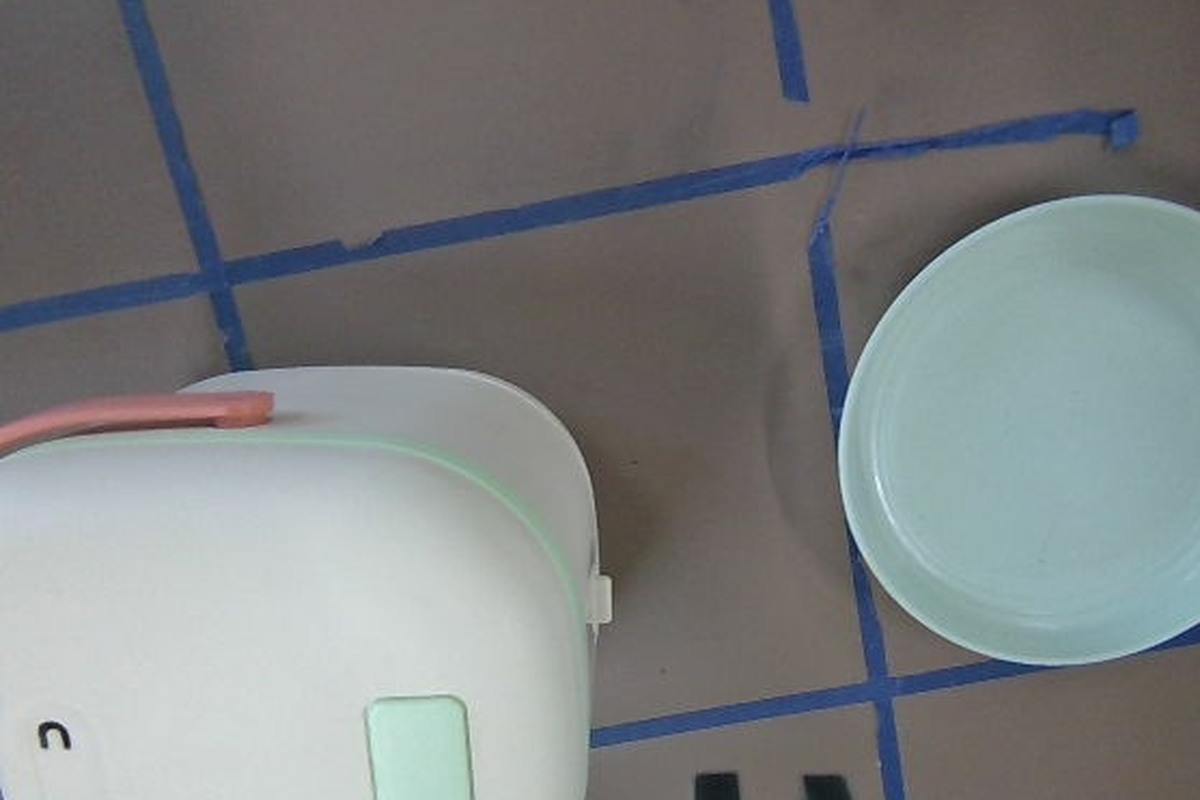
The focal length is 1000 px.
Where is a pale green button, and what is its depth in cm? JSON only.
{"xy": [419, 736], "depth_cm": 25.9}
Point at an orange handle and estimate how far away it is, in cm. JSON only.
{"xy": [246, 406], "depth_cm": 27.9}
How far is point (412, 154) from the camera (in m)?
0.39
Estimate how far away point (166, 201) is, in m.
0.40
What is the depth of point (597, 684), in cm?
46.2
